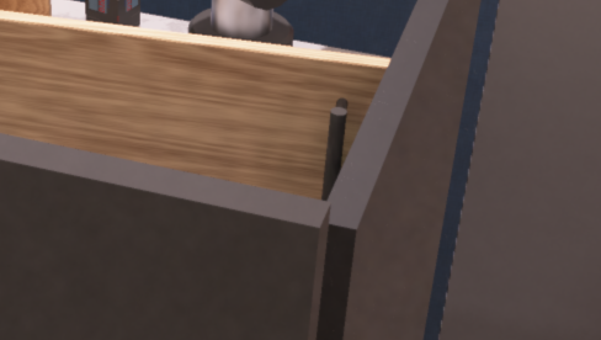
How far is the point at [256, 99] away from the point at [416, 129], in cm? Approximately 11.4 centimetres
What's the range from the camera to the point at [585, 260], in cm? Approximately 231.9 centimetres
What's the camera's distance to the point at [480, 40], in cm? Approximately 158.7 centimetres
